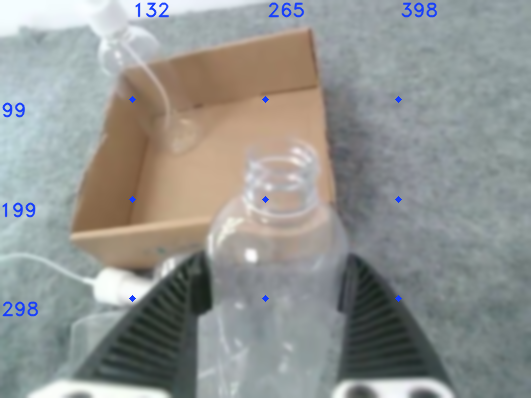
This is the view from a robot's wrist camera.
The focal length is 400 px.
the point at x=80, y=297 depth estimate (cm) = 34
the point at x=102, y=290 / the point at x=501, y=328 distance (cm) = 30
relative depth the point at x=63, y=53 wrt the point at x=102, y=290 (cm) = 26
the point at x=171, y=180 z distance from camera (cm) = 40
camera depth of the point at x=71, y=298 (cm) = 34
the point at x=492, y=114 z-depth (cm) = 37
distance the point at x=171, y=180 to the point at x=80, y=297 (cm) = 13
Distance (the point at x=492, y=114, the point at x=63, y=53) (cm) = 56
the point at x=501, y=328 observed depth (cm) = 27
